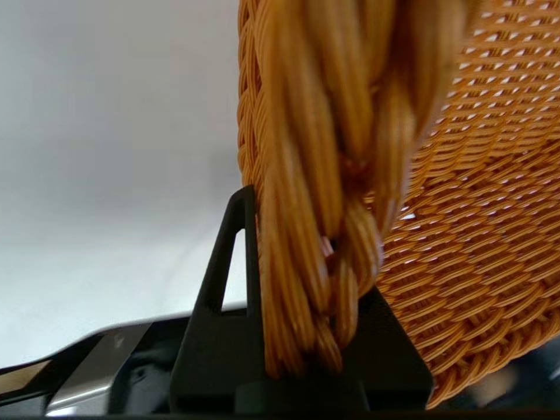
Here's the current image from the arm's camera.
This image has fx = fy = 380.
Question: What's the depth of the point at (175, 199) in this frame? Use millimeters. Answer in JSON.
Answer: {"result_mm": 250}

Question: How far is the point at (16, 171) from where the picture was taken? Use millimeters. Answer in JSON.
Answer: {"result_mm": 184}

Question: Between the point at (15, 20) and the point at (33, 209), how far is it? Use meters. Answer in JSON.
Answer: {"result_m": 0.097}

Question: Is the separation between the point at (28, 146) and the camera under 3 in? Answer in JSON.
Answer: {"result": false}

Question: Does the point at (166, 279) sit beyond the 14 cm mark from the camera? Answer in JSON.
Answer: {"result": true}

